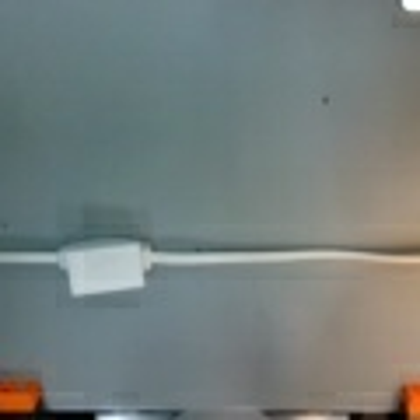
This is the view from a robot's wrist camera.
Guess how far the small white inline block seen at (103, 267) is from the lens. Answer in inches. The small white inline block seen at (103, 267) sits about 12.7 in away.
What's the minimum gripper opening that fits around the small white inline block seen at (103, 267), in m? About 0.032 m.
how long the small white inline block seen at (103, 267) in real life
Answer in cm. I'd guess 4.8 cm.
